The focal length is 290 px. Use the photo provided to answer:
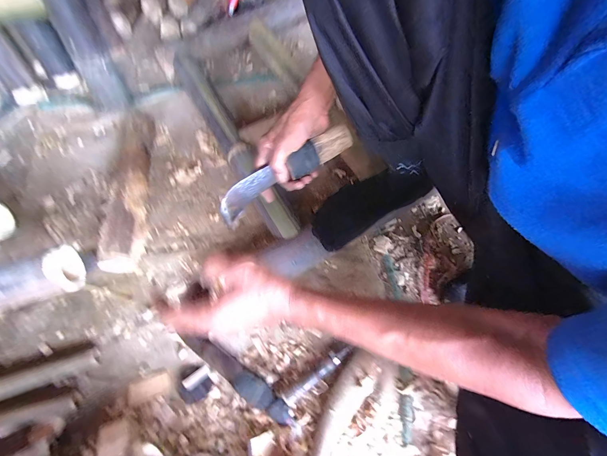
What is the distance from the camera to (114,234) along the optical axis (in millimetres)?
549

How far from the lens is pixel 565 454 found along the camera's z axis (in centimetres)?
24.9

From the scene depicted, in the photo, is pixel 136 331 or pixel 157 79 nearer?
pixel 136 331

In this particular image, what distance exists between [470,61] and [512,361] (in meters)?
0.239

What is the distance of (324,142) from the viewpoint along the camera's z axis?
0.443m

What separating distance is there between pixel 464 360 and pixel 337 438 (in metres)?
0.298

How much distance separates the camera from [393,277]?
0.567 m

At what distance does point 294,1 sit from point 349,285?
2.507 ft

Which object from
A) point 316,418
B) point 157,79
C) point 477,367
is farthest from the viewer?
point 157,79

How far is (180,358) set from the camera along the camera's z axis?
1.666 feet

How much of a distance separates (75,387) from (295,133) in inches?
21.51

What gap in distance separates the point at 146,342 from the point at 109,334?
69 mm

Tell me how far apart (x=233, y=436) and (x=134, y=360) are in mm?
215

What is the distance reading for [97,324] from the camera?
522 mm

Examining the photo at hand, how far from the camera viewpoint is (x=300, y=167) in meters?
0.435

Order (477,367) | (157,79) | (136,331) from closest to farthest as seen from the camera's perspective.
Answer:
1. (477,367)
2. (136,331)
3. (157,79)

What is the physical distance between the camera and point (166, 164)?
646 mm

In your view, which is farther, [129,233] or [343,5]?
[129,233]

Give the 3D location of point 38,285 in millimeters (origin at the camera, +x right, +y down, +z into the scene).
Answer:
(-374, 81, 404)

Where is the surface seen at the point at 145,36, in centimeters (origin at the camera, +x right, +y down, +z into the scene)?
(-46.9, -56.9, 85.1)

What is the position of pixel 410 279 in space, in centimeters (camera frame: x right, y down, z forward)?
(21.1, 10.2, 56.4)

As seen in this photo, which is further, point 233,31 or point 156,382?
point 233,31

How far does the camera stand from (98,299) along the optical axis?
551 millimetres
